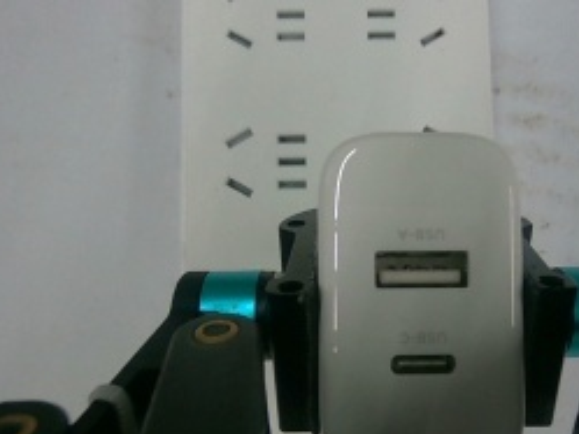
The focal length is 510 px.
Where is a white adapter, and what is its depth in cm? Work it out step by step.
Pixel: (419, 221)
Endpoints: (322, 307), (519, 307)
Span in the image = 519 - 322 = 197 px
Actual span: about 3.5 cm
Distance = focal length * actual span / span in the image = 510 * 3.5 / 197 = 9.1 cm
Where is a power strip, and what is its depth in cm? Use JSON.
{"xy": [310, 73], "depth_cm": 13.8}
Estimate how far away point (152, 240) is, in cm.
16.4
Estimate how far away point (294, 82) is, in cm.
13.8
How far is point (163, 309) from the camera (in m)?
0.16
